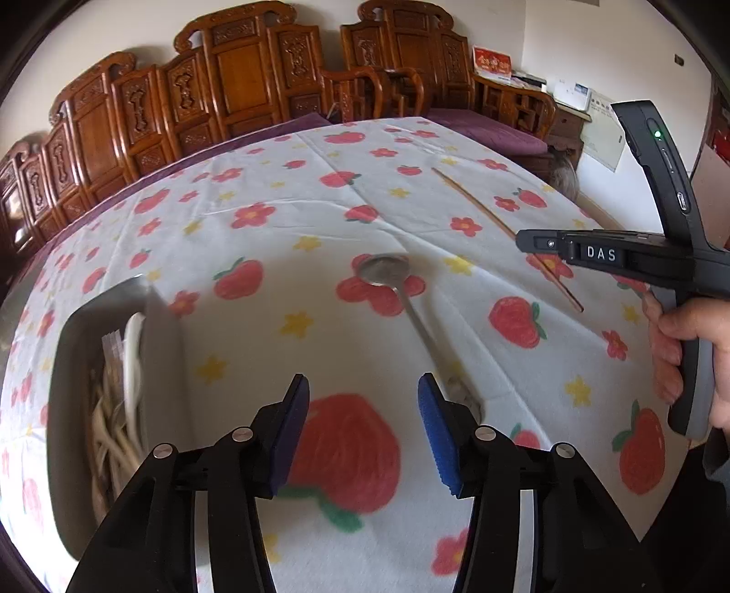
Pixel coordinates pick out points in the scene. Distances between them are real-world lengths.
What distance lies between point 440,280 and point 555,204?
273 mm

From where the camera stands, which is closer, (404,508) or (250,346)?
(404,508)

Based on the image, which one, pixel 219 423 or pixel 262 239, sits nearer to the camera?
pixel 219 423

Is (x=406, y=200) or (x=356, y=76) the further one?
(x=356, y=76)

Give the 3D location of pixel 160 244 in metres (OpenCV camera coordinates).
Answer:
(-0.259, -0.084, 0.280)

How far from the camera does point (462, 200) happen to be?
308mm

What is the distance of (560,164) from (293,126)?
1.424 meters

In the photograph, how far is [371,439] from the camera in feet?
0.499

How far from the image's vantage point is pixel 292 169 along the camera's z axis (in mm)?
373

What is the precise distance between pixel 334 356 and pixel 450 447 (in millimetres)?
127

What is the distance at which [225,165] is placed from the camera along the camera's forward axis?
16.41 inches

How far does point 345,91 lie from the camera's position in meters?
0.738

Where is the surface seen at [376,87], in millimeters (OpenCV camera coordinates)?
(30, -581, 561)

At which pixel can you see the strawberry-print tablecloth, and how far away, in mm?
[283, 219], 288 mm

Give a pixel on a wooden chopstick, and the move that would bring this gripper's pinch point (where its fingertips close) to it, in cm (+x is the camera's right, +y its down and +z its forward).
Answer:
(475,203), offset (13.6, -16.5, 17.5)

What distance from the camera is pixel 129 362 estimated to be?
0.464 ft

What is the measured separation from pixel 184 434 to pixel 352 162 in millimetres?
397

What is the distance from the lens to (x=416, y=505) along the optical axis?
0.126 meters

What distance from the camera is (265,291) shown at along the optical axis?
0.224 m
